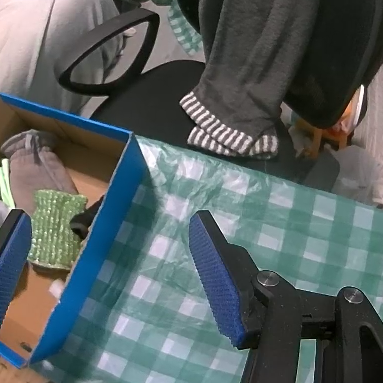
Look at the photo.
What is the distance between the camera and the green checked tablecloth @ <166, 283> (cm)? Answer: Approx. 41 centimetres.
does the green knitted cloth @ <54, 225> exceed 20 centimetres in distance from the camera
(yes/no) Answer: Yes.
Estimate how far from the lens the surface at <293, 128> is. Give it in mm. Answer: Approx. 959 millimetres.
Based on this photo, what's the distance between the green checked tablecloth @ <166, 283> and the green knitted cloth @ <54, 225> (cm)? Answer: Approx. 17 centimetres.
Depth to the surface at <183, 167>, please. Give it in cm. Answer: Approx. 45 centimetres.
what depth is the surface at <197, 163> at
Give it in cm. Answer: Approx. 45 centimetres.
